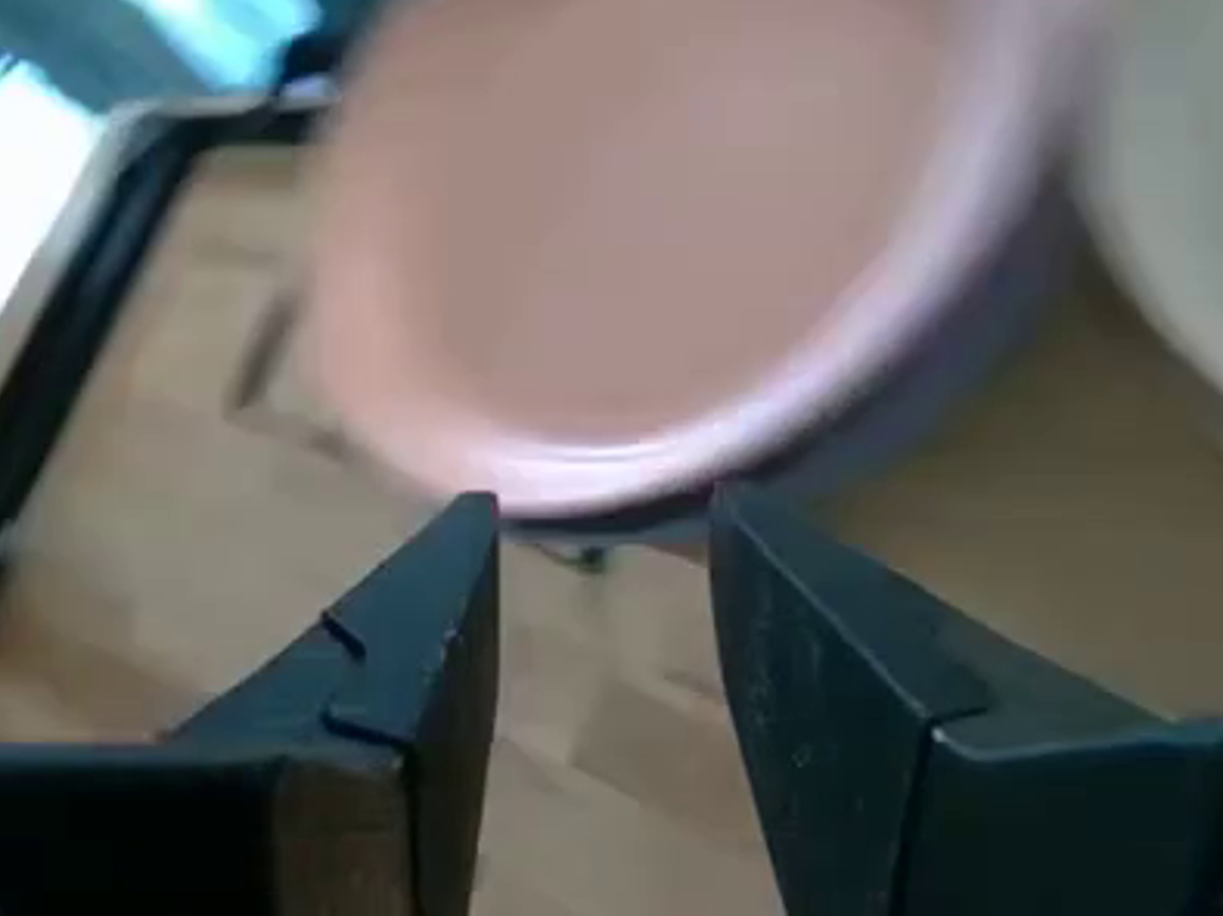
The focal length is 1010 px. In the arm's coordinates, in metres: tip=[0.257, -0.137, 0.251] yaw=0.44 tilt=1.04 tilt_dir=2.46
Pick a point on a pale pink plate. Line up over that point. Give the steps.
Pale pink plate: pixel (681, 166)
Going straight down, the gripper lands at: (1086, 789)
Offset right in the image ≈ -0.023 m
Offset up in the image ≈ 0.122 m
Image right, in the arm's axes = (cos(yaw), sin(yaw)) = (cos(0.44), sin(0.44)) = (0.905, 0.426)
Image up, in the arm's axes = (-sin(yaw), cos(yaw)) = (-0.426, 0.905)
Move = offset right × image right + offset up × image up = -0.023 × (0.905, 0.426) + 0.122 × (-0.426, 0.905) = (-0.073, 0.101) m
Goal = tip + move = (0.257, -0.137) + (-0.073, 0.101) = (0.184, -0.036) m
Length of the move = √((-0.073)² + 0.101²) = 0.125 m
Lined up before moving (within 0.02 m)? 0.125 ≥ 0.02, so no
